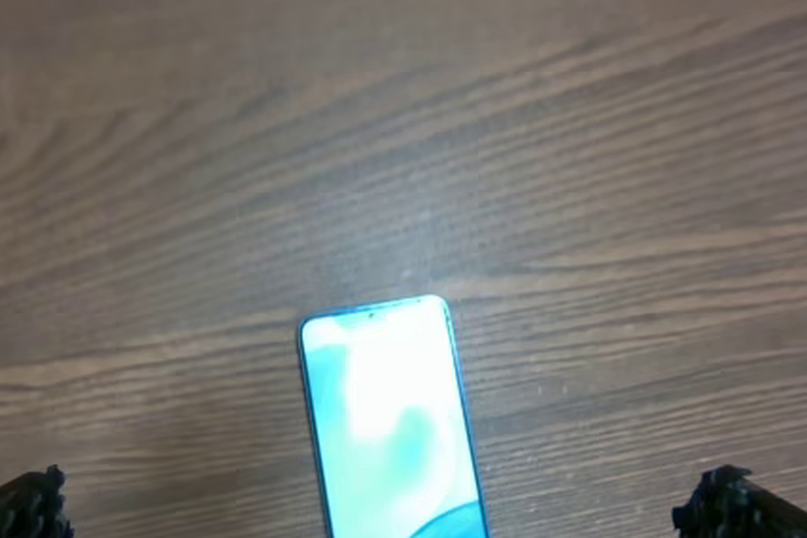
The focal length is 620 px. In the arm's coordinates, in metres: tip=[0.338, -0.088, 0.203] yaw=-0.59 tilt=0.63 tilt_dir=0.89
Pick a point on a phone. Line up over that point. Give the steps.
Phone: at (405, 518)
Going straight down, the gripper lands at: (328, 434)
Offset right in the image ~ 0.037 m
Offset up in the image ~ -0.039 m
Image right, in the arm's axes = (cos(yaw), sin(yaw)) = (cos(-0.59), sin(-0.59)) = (0.831, -0.556)
Image up, in the arm's axes = (-sin(yaw), cos(yaw)) = (0.556, 0.831)
Move = offset right * image right + offset up * image up = 0.037 * (0.831, -0.556) + (-0.039) * (0.556, 0.831) = (0.009, -0.053) m
Goal = tip + move = (0.338, -0.088) + (0.009, -0.053) = (0.347, -0.141) m
Length of the move = sqrt(0.009**2 + (-0.053)**2) = 0.054 m
Lined up before moving (within 0.02 m)? 0.054 >= 0.02, so no
